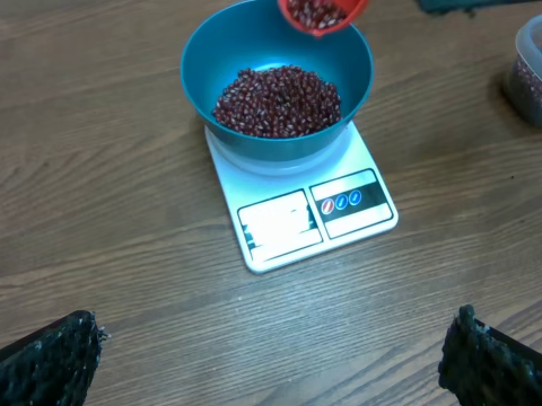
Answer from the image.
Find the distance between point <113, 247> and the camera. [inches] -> 14.0 in.
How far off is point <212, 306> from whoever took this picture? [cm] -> 33.1 cm.
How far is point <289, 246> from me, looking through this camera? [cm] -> 33.7 cm.
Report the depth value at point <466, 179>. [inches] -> 15.1 in.
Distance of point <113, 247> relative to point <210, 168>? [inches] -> 4.9 in.
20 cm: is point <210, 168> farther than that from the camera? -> Yes.
